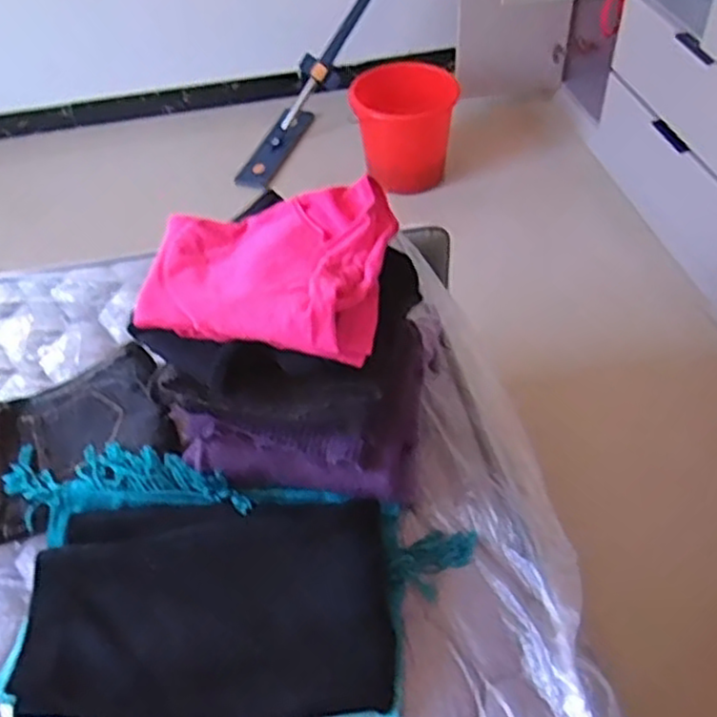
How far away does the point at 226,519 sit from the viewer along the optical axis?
73.8 cm

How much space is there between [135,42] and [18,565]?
90.89 inches

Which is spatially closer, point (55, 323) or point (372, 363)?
point (372, 363)

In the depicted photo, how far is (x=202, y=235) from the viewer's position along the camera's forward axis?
764 mm

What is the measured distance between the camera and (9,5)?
2.406 m

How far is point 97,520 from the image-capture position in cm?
75.4

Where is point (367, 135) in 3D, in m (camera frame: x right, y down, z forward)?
(0.029, -0.716, 2.315)

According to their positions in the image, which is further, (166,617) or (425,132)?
(425,132)

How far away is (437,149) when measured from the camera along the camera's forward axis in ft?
7.714

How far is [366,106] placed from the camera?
7.142ft

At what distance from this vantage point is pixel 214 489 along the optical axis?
0.762 m

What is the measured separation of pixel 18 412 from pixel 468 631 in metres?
0.584

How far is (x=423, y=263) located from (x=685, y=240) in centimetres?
122.8

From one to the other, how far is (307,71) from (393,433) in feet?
6.772

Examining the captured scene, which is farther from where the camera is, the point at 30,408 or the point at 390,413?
the point at 30,408

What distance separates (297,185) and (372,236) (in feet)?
6.213

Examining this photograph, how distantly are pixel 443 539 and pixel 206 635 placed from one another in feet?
0.890

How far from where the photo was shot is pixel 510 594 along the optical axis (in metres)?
0.724

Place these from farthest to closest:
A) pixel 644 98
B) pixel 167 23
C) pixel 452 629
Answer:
pixel 167 23
pixel 644 98
pixel 452 629

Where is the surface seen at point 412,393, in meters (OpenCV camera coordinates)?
(0.061, 0.040, 0.817)

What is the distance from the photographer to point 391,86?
2.164 m

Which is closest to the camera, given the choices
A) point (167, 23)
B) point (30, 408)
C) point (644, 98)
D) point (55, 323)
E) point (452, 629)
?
point (452, 629)

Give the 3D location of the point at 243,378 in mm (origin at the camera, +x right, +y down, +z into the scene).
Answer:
(-116, 21, 730)
